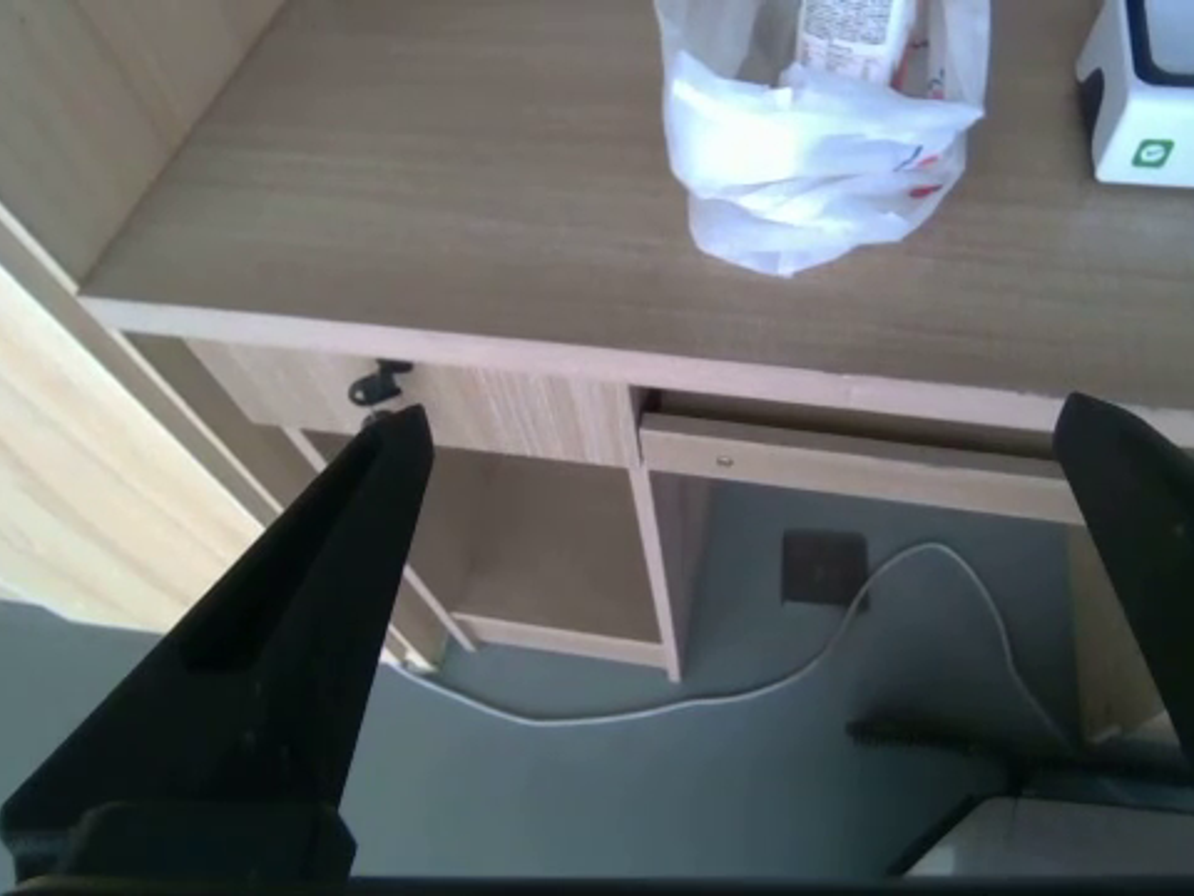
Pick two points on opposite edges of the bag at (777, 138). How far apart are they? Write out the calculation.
Actual span ≈ 14.6 cm
Edges: (667, 138), (963, 138)
Span in the image = 963 − 667 = 296 px
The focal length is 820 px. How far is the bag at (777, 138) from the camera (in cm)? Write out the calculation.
Depth = focal length × actual span / span in the image = 820 × 14.6 / 296 = 40.4 cm
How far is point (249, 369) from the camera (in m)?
0.502
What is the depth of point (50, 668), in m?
1.075
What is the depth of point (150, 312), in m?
0.446
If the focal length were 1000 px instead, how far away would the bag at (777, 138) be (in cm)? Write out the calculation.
Depth = focal length × actual span / span in the image = 1000 × 14.6 / 296 = 49.3 cm
